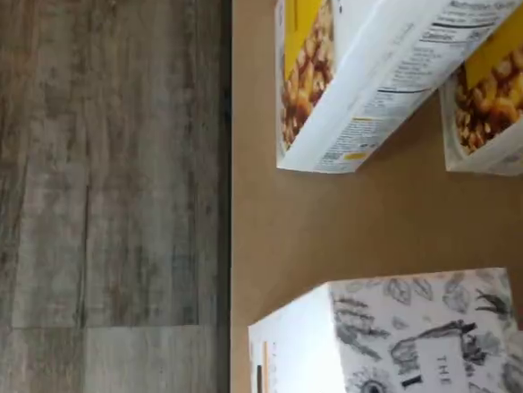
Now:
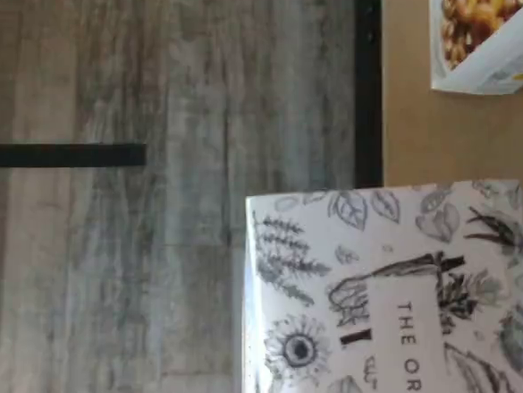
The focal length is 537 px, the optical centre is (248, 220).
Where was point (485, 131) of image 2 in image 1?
[328, 205]
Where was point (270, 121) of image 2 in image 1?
[134, 197]
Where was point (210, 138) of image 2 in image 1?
[69, 214]
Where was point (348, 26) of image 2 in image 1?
[214, 107]
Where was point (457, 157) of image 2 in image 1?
[302, 230]
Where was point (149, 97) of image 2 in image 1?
[6, 173]
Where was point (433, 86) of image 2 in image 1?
[278, 165]
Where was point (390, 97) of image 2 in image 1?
[236, 172]
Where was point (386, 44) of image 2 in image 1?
[233, 123]
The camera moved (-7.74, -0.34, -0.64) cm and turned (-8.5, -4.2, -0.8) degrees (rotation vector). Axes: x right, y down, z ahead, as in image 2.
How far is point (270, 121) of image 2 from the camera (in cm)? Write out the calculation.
Match in image 1: (134, 197)
Lens distortion: small
Corrected for the turn = (134, 197) rotated by (8.5, 4.2, 0.8) degrees = (174, 116)
Shift in x = 174 − 270 = -96 px
Pixels from centre = 174 − 248 = -74 px
Depth = (focal length × move right − pixels from centre × move ahead) ÷ shift = (537 × (-7.74) − (-74) × (-0.64)) ÷ (-96) = (-4156.38 − 47.36) ÷ (-96) = -4203.74 ÷ (-96) = 43.8 cm
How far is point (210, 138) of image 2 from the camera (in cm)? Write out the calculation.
Match in image 1: (69, 214)
Lens distortion: small
Corrected for the turn = (69, 214) rotated by (8.5, 4.2, 0.8) degrees = (110, 132)
Shift in x = 110 − 210 = -100 px
Pixels from centre = 110 − 248 = -138 px
Depth = (focal length × move right − pixels from centre × move ahead) ÷ shift = (537 × (-7.74) − (-138) × (-0.64)) ÷ (-100) = (-4156.38 − 88.32) ÷ (-100) = -4244.7 ÷ (-100) = 42.4 cm
